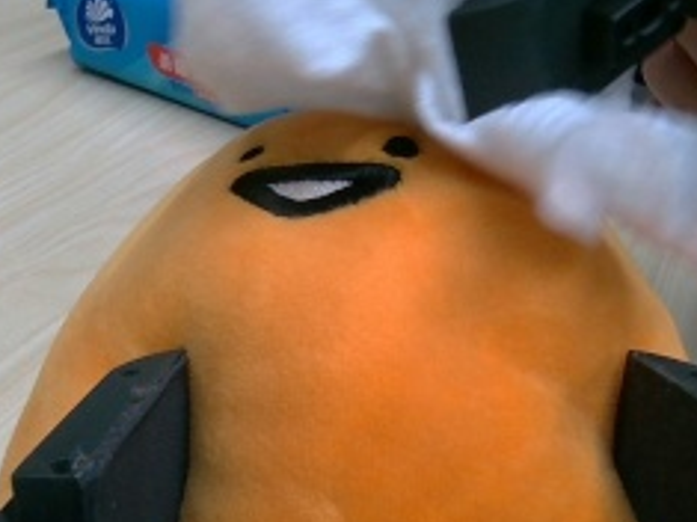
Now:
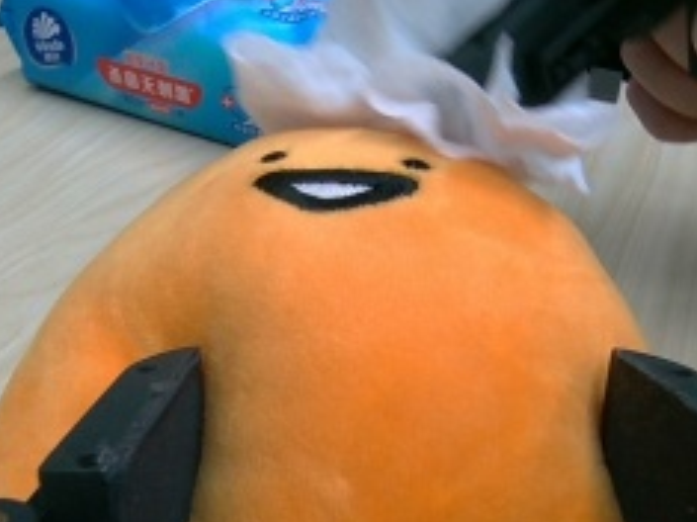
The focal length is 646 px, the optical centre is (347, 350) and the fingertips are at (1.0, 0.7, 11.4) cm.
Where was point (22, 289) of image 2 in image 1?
[71, 266]
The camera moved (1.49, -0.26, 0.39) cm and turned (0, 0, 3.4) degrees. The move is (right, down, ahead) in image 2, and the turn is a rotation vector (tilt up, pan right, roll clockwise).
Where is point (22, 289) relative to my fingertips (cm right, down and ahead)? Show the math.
In image 1: (71, 266)
Lens distortion: small
With the camera's turn undone = (71, 266) rotated by (0, 0, -3.4) degrees = (67, 283)
Shift in x = 67 - 22 = 45 px
Pixels from centre = 67 - 347 = -280 px
Depth = (focal length * move right - pixels from centre * move ahead) / shift = (646 * 1.49 - (-280) * 0.39) / 45 = (962.54 - (-109.2)) / 45 = 1071.74 / 45 = 23.8 cm
Right of the camera = (x - centre x) * depth / focal length = (22 - 347) * 23.8 / 646 = -12.0 cm
Down from the camera = (y - centre y) * depth / focal length = (289 - 350) * 23.8 / 646 = -2.2 cm
Offset = (right, down, depth) - fingertips = (-12.0, -2.2, 23.8) - (1.0, 0.7, 11.4) = (-13.0, -2.9, 12.4) cm
Would the fingertips close on that exact spot? no
